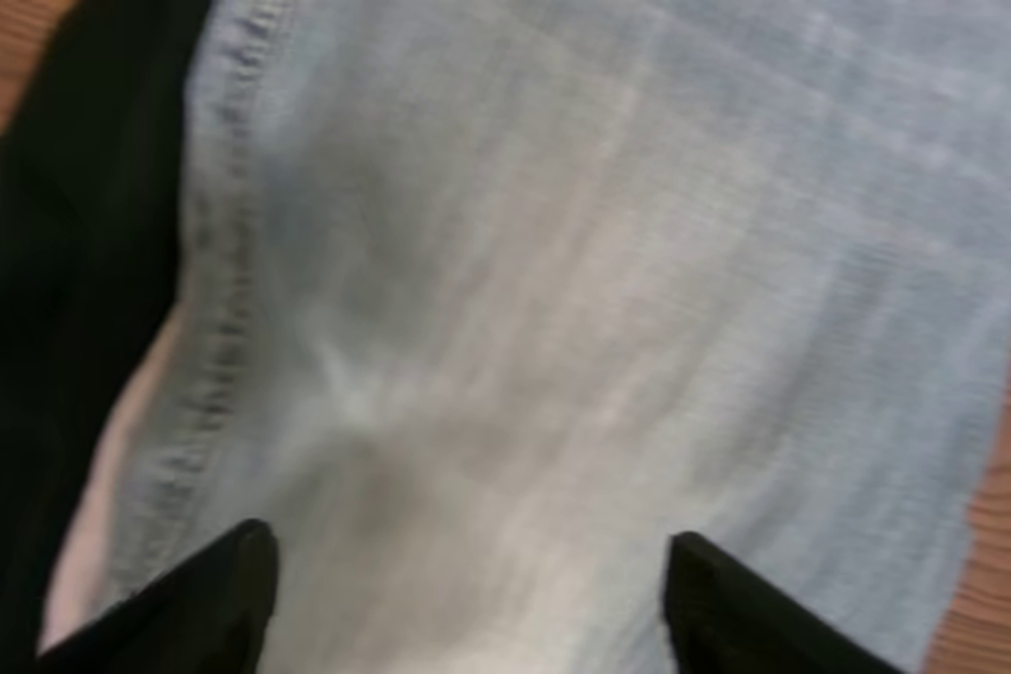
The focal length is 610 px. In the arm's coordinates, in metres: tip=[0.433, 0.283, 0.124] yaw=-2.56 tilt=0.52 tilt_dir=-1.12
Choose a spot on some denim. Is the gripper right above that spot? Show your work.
Denim: at (605, 236)
Where the gripper would land: (451, 471)
Error right in the picture ~ 0.038 m
Error up in the picture ~ 0.065 m
Picture right, in the arm's axes = (cos(yaw), sin(yaw)) = (cos(-2.56), sin(-2.56)) = (-0.836, -0.549)
Picture up, in the arm's axes = (-sin(yaw), cos(yaw)) = (0.549, -0.836)
Move = error right * picture right + error up * picture up = 0.038 * (-0.836, -0.549) + 0.065 * (0.549, -0.836) = (0.004, -0.075) m
Target = tip + move = (0.433, 0.283) + (0.004, -0.075) = (0.437, 0.208) m
Distance to move = sqrt(0.004**2 + (-0.075)**2) = 0.075 m
Lined up (within 0.02 m)? 0.075 >= 0.02, so no
